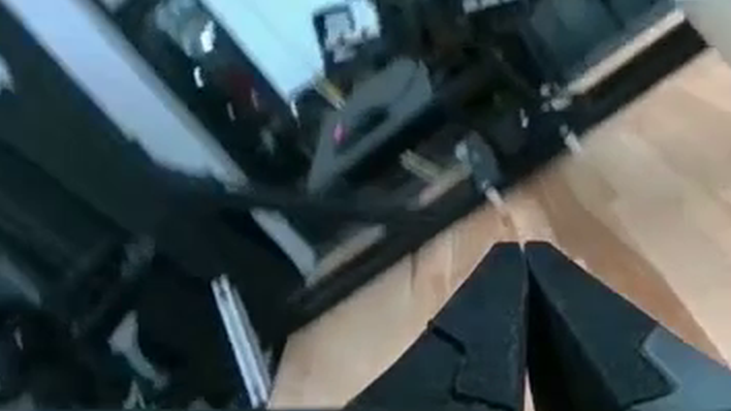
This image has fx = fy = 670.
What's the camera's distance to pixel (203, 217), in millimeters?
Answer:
Roughly 797mm
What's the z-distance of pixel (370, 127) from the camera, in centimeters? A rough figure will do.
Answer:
Roughly 118cm
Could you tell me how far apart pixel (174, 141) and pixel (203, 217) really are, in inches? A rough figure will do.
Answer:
Roughly 124in
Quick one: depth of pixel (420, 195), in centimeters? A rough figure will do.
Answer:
Roughly 93cm
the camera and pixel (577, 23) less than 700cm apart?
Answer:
Yes
